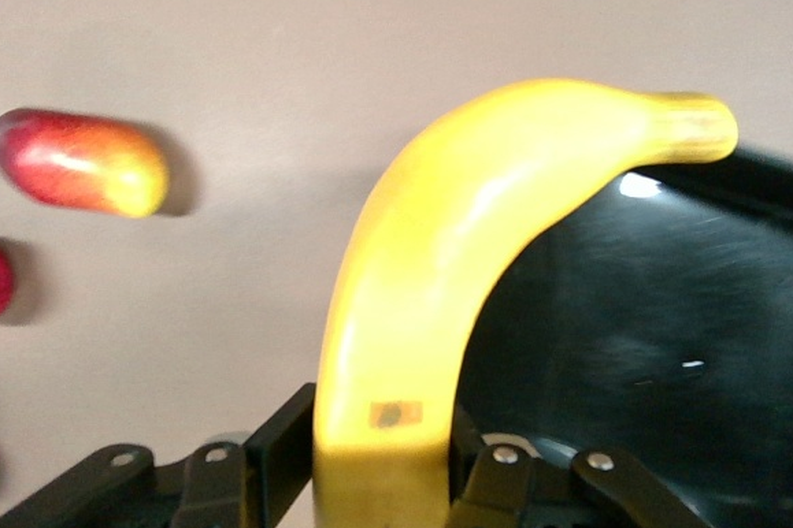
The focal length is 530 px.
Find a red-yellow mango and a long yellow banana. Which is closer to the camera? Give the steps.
Red-yellow mango: at (82, 163), depth: about 32.8 cm
Long yellow banana: at (432, 275), depth: about 12.0 cm
Comparison: 12.0 < 32.8
Closer: long yellow banana
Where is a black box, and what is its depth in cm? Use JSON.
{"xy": [680, 328], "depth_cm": 33.3}
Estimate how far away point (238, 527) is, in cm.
8.5
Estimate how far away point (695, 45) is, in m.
0.320
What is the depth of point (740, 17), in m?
0.315
